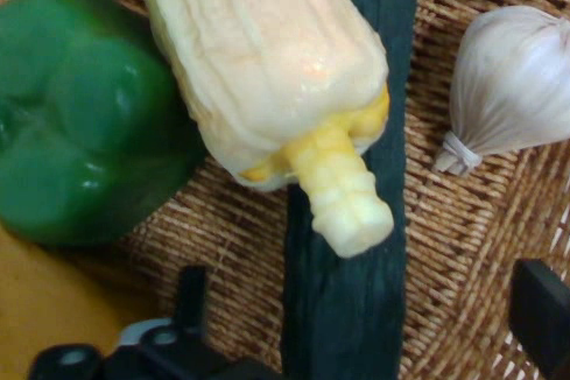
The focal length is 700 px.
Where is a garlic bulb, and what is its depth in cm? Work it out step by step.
Pixel: (522, 77)
Edge pixels: (514, 151), (544, 11)
Size in pixels = √((544 - 514)² + (151 - 11)²) = 143 px
True size ≈ 4.5 cm
Depth = focal length · true size / size in pixels = 700 · 4.5 / 143 = 22.0 cm
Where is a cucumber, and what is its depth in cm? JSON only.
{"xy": [354, 310], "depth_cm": 19.0}
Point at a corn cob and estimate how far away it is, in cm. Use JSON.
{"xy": [266, 54], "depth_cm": 16.5}
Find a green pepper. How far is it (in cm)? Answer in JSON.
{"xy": [62, 112], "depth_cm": 18.6}
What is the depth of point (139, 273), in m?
0.26
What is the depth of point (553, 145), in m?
0.25
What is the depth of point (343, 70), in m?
0.17
